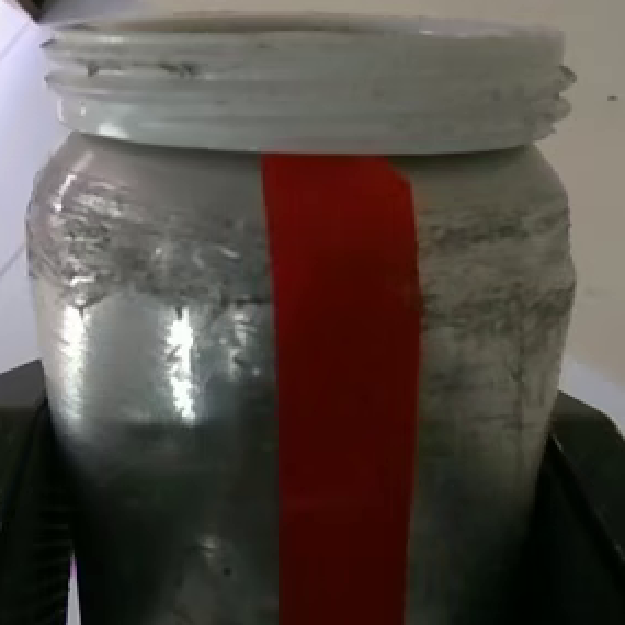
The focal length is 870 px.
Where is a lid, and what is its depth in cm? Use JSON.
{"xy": [211, 82], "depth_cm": 6.2}
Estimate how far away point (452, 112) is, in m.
0.06
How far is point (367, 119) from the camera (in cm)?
6.2
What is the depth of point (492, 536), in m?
0.07
